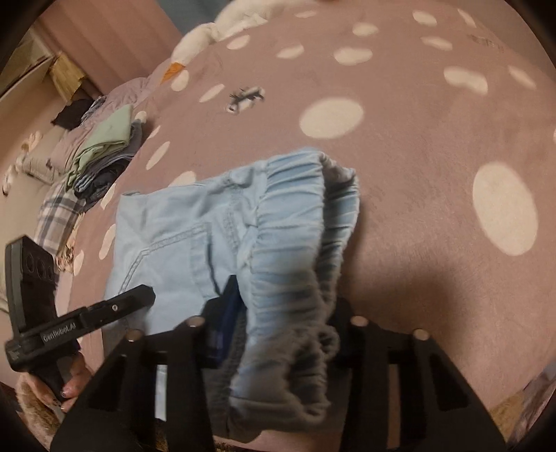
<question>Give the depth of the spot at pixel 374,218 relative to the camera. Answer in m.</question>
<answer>0.125</answer>
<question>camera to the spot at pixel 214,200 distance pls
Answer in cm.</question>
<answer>14.2</answer>
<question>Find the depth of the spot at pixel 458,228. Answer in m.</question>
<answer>0.096</answer>
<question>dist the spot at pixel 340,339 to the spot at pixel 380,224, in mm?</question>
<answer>77</answer>
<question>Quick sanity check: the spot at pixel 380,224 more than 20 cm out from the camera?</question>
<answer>no</answer>
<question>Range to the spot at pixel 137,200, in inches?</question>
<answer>6.9</answer>
